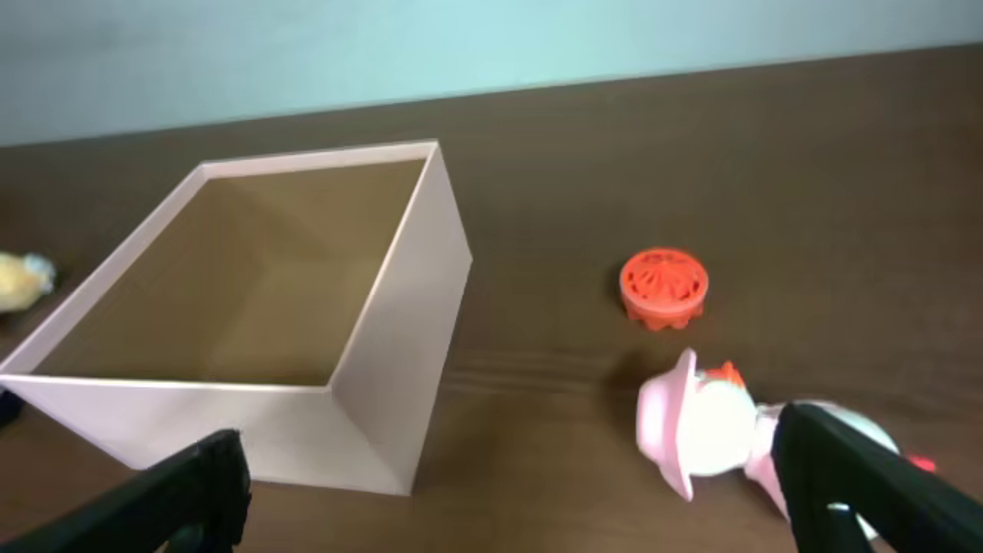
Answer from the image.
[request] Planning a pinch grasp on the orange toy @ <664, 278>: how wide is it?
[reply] approximately 5.0 centimeters
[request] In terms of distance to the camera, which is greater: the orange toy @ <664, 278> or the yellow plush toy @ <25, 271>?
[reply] the yellow plush toy
